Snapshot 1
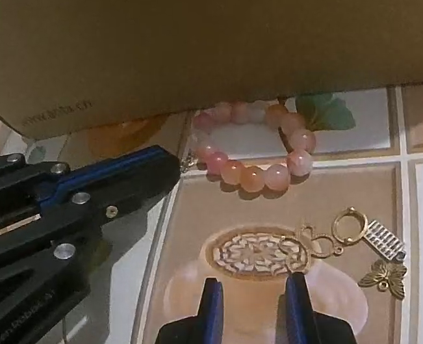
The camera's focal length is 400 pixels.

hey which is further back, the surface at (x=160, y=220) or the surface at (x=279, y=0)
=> surface at (x=160, y=220)
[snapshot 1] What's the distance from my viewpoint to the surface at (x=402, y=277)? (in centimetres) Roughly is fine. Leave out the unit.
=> 11
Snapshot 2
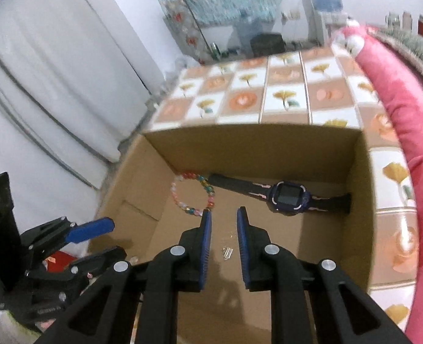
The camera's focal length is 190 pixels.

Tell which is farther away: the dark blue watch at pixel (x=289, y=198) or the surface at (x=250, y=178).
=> surface at (x=250, y=178)
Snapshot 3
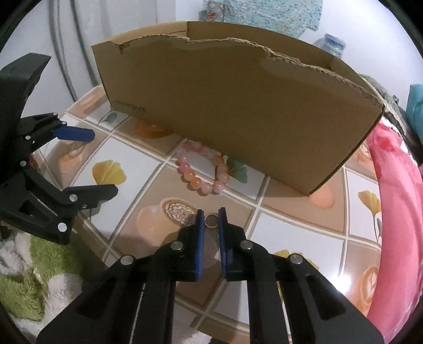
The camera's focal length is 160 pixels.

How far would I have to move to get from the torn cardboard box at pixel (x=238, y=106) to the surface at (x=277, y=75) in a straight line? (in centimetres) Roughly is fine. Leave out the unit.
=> 4
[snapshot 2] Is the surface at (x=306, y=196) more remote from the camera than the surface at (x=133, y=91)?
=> no
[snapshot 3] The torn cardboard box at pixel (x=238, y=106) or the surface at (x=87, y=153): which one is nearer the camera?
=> torn cardboard box at pixel (x=238, y=106)
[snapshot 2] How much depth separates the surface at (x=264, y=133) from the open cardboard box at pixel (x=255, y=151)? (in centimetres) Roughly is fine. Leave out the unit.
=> 3
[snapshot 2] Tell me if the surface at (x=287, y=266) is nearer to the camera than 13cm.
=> yes
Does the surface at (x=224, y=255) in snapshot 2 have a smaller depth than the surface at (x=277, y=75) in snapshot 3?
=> no
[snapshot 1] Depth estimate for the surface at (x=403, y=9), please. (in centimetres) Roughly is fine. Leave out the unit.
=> 12
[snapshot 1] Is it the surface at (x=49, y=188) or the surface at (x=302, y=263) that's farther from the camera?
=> surface at (x=49, y=188)
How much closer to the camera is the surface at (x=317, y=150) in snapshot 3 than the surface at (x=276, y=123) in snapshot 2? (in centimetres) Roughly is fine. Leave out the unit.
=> 8
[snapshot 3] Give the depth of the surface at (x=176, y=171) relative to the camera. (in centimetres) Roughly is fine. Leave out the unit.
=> 15
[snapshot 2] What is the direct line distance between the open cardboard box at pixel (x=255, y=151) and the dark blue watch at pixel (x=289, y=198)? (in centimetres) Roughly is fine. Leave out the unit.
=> 8
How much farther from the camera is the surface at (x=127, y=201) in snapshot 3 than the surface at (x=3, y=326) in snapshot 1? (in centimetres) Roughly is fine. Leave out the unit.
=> 4
